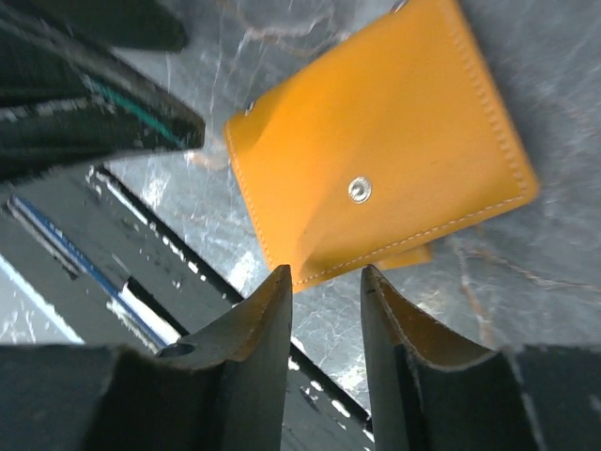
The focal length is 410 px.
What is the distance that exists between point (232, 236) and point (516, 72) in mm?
144

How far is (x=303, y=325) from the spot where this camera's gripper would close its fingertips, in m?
0.063

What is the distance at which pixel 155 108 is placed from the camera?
0.430 feet

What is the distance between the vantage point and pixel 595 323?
0.142 meters

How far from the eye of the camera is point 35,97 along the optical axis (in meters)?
0.117

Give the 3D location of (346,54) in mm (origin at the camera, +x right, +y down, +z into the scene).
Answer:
(16, -61, 143)

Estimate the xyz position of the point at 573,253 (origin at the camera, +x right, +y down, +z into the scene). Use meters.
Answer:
(0.099, 0.010, 0.140)

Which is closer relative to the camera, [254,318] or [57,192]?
[254,318]

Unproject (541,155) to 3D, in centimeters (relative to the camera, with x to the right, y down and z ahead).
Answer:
(8.5, -2.5, 13.7)

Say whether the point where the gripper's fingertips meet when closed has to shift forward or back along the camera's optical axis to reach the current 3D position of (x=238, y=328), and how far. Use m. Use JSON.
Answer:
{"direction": "back", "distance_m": 0.060}

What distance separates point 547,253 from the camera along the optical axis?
0.144 meters

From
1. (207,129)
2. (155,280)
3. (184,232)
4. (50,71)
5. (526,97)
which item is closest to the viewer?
(50,71)

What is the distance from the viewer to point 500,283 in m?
0.154

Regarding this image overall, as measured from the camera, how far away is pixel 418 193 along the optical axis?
0.440 ft

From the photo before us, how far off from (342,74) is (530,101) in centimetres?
6.6

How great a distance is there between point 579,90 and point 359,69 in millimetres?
74

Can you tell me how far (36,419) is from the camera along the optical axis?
0.032 metres

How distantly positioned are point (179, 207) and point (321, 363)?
0.110 meters

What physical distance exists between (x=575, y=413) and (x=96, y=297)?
0.282m

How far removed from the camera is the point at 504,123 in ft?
0.387

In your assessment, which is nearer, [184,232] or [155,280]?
[184,232]

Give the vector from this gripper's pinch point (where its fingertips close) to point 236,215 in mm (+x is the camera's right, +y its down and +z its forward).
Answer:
(-41, -22, 55)

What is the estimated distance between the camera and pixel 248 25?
175 mm

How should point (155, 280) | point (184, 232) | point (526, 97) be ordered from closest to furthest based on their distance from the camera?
1. point (526, 97)
2. point (184, 232)
3. point (155, 280)

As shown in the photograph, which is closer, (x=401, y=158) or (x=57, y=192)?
(x=401, y=158)

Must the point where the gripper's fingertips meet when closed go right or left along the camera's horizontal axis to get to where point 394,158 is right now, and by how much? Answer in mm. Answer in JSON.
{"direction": "right", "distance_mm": 23}

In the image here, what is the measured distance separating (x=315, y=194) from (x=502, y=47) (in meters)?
0.083
